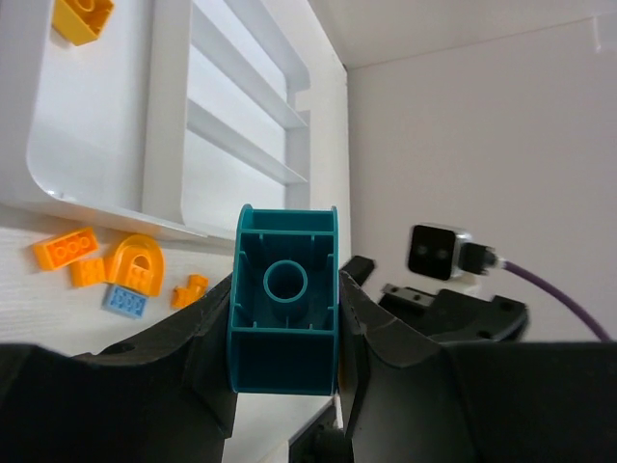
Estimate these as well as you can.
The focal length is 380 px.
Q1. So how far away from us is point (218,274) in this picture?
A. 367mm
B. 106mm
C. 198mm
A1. A

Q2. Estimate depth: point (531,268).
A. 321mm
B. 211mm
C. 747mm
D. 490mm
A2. C

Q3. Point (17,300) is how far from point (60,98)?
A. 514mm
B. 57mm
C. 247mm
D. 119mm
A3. D

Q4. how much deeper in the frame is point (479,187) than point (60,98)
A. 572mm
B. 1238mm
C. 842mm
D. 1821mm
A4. A

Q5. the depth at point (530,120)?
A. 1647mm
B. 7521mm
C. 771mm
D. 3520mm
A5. C

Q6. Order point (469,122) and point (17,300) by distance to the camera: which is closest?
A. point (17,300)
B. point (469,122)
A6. A

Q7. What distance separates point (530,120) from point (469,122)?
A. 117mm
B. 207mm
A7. A

